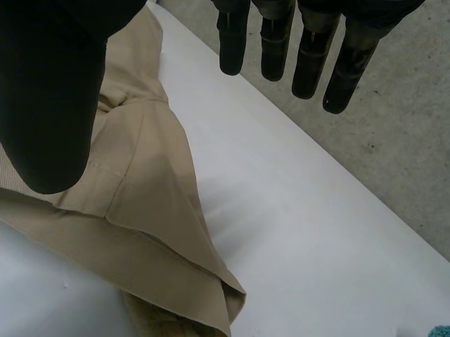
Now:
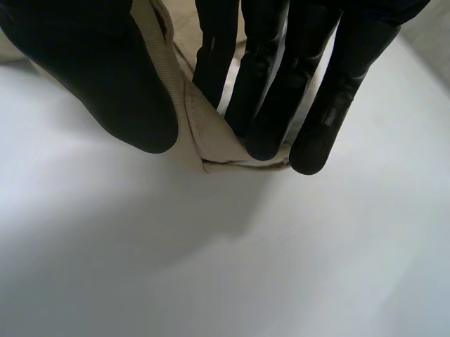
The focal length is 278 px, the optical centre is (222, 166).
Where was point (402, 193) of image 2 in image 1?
[318, 275]
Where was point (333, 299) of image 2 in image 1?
out of view
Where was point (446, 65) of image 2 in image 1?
[329, 139]
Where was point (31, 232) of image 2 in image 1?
out of view
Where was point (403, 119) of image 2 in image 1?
[307, 197]
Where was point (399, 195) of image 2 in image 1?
[316, 278]
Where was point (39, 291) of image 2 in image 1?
out of view
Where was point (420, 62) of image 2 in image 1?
[310, 139]
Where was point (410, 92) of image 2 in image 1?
[307, 169]
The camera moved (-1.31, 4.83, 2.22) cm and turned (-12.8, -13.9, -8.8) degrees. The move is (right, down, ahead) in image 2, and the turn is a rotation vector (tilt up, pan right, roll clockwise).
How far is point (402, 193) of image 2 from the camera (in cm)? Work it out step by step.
Same point in image 1: (318, 275)
Lens distortion: small
With the camera's turn undone = (318, 275) rotated by (12.8, 13.9, 8.8) degrees = (377, 235)
Disparity in y = 235 - 193 = 42 px
Pixels from centre = 235 - 166 = 69 px
Depth = (focal length * move down - pixels from centre * move ahead) / disparity = (278 * 4.83 - 69 * 2.22) / 42 = (1342.74 - 153.18) / 42 = 1189.56 / 42 = 28.3 cm
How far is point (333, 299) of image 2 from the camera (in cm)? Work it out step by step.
Same point in image 1: out of view, so can't triangulate
Depth by eye: about 17.9 cm
